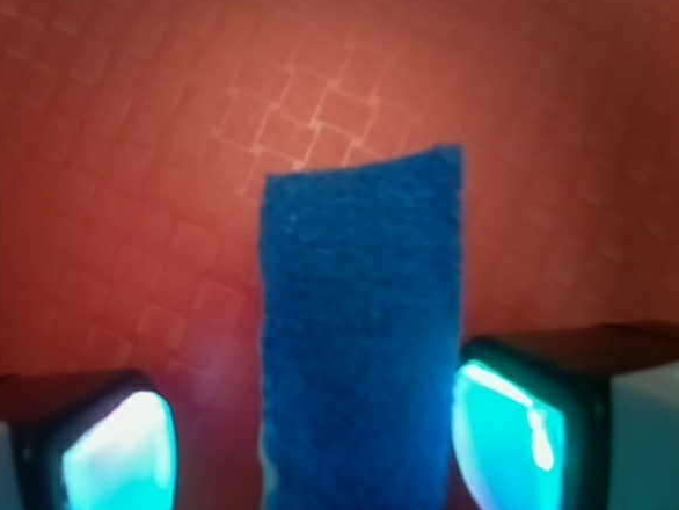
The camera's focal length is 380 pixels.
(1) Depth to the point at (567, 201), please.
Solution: 2.8 in
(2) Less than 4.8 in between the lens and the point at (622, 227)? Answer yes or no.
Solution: yes
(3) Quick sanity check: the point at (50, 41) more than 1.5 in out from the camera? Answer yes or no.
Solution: yes
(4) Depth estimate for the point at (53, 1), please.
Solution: 2.6 in
